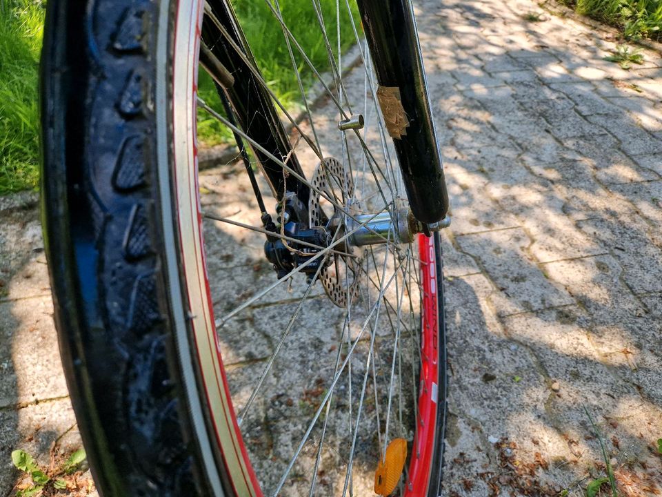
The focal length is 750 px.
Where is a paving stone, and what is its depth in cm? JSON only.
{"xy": [514, 270], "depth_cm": 107.8}
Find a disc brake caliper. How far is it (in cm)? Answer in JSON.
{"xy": [294, 239], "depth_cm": 67.6}
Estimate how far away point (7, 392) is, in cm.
90.9
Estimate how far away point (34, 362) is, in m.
0.942
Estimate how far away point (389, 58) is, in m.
0.609
